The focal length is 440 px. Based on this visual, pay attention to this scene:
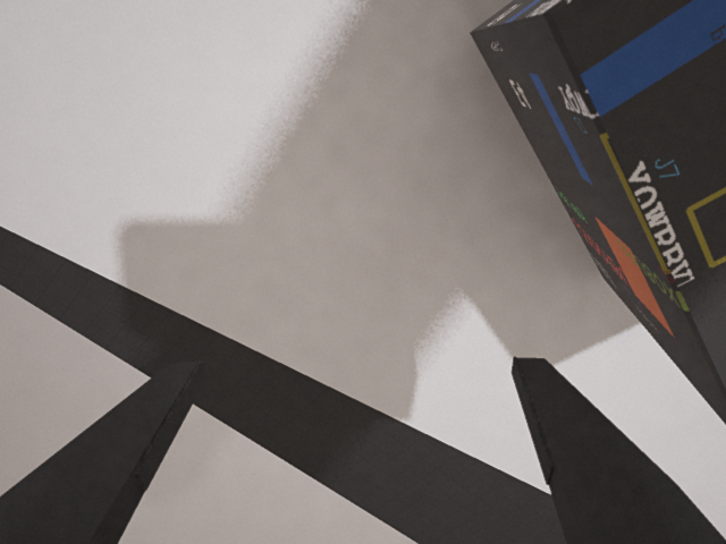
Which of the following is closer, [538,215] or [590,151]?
[590,151]

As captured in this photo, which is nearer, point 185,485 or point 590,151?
point 590,151

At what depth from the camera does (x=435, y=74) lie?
0.145 meters

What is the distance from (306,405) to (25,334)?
1.327 meters

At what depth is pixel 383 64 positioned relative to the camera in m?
0.145

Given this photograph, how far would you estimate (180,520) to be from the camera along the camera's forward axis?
1.552 m

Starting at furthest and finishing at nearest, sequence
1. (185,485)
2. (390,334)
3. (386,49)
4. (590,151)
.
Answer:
(185,485), (390,334), (386,49), (590,151)

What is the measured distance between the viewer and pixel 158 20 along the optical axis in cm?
14.7

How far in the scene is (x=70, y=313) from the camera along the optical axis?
204 mm

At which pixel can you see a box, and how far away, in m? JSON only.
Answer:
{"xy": [723, 186], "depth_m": 0.067}

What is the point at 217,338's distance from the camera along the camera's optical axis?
7.99 inches

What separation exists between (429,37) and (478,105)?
0.087 ft

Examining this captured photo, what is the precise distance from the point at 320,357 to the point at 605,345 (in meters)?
0.126

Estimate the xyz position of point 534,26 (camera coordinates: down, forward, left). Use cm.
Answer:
(-3.9, 6.7, -2.7)

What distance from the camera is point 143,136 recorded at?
16.5cm

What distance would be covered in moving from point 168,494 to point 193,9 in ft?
5.468

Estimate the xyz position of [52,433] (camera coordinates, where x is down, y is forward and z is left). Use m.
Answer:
(0.476, 1.405, 0.904)

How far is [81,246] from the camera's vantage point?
0.188m
